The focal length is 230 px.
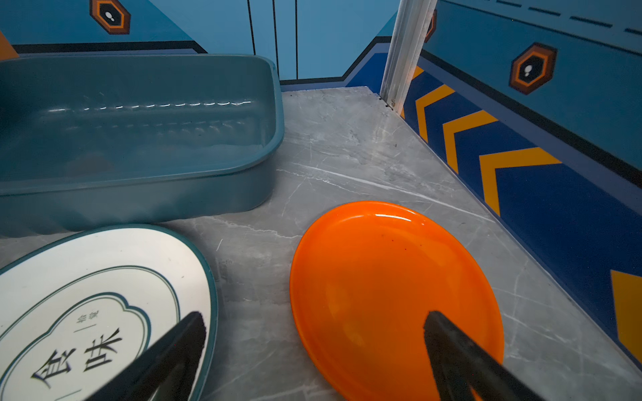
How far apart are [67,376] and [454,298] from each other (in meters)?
0.26

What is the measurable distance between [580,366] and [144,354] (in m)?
0.26

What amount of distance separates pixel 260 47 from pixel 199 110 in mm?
144

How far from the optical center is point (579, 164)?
0.717 feet

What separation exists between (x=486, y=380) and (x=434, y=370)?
0.099 feet

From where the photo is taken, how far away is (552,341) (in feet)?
0.54

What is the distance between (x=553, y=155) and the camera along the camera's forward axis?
9.36 inches

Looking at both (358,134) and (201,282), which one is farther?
(358,134)

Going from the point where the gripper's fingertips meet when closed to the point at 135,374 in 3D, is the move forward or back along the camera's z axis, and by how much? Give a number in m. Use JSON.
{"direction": "back", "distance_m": 0.031}

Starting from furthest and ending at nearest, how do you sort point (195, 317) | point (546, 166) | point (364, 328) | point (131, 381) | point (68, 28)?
point (68, 28)
point (546, 166)
point (364, 328)
point (195, 317)
point (131, 381)

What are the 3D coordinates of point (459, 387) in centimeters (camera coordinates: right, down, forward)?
(5.0, 6.3, 7.8)

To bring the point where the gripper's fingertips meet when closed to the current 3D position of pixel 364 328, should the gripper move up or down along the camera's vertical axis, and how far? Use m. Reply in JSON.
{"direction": "down", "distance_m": 0.039}

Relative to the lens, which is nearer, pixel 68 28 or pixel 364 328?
pixel 364 328

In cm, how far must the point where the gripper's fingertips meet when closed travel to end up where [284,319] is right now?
8.4

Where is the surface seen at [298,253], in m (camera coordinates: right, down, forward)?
(-0.013, 0.045, 0.182)

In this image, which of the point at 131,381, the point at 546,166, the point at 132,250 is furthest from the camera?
the point at 546,166

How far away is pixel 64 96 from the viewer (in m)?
0.31

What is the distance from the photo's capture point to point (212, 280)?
0.540 ft

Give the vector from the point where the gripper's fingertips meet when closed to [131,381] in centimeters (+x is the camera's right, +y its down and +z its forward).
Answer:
(-4.9, -0.3, -3.3)

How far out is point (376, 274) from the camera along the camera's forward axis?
186mm

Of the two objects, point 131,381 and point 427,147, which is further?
point 427,147

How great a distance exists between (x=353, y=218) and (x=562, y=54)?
0.835 feet

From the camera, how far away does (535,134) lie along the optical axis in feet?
0.82

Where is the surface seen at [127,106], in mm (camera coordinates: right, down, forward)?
(-274, -121, 332)

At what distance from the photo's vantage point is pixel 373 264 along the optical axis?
192 millimetres

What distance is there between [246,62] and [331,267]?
293 millimetres

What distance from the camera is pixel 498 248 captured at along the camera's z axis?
215 mm
